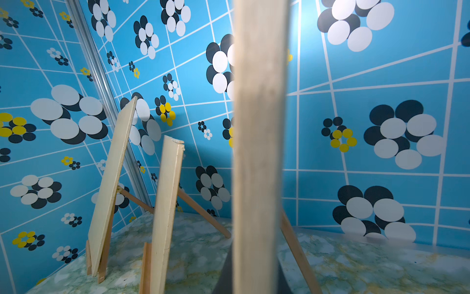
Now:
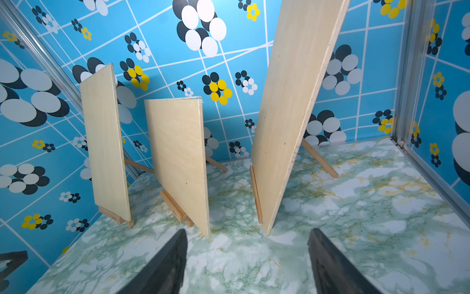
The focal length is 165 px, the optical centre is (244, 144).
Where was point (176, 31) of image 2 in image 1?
[206, 74]
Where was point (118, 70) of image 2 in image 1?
[152, 105]
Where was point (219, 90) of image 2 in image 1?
hidden
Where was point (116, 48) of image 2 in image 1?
[154, 86]
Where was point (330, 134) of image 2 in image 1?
[385, 223]
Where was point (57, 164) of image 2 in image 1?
[75, 183]
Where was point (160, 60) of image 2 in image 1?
[187, 99]
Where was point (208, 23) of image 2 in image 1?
[234, 68]
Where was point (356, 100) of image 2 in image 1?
[435, 182]
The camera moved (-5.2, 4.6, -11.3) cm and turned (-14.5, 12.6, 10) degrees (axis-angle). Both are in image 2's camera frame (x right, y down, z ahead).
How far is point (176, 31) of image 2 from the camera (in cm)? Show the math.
Match in image 1: (206, 74)
Lens distortion: small, but non-square pixels can throw off triangulation
Depth by eye ≈ 52.5 cm
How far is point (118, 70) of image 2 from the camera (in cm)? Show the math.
Match in image 1: (152, 105)
Lens distortion: small, but non-square pixels can throw off triangulation
Depth by eye ≈ 64.1 cm
